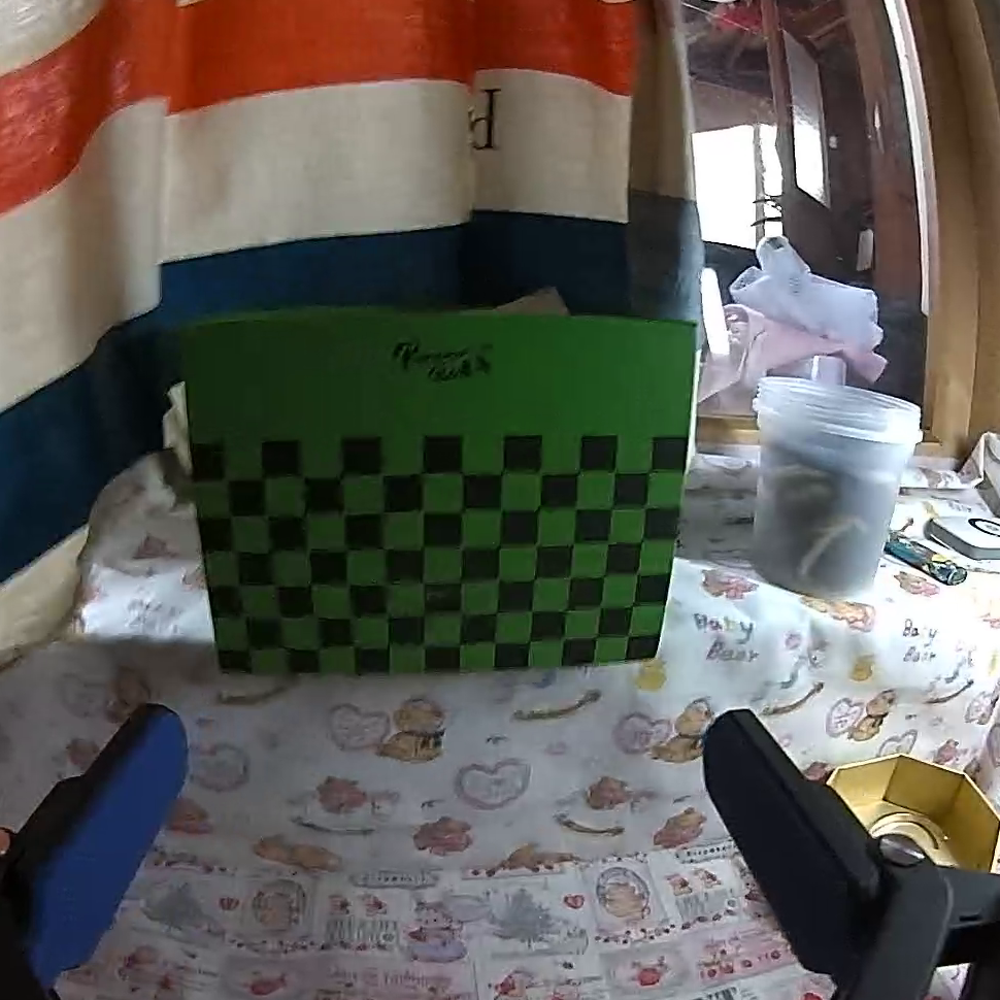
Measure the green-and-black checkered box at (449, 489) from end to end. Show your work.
Physical span ≈ 17.5 cm
Opposite edges: (187, 493), (683, 487)
Span in the image = √((683 − 187)² + (493 − 487)²) = 496 px
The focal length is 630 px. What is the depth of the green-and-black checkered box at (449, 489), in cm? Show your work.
Distance from the camera = focal length × physical span ÷ span in the image = 630 × 17.5 ÷ 496 = 22.2 cm
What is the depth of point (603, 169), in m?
0.277
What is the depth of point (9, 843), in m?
0.063
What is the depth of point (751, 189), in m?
1.281
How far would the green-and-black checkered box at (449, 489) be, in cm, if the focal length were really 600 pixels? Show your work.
Distance from the camera = focal length × physical span ÷ span in the image = 600 × 17.5 ÷ 496 = 21.2 cm
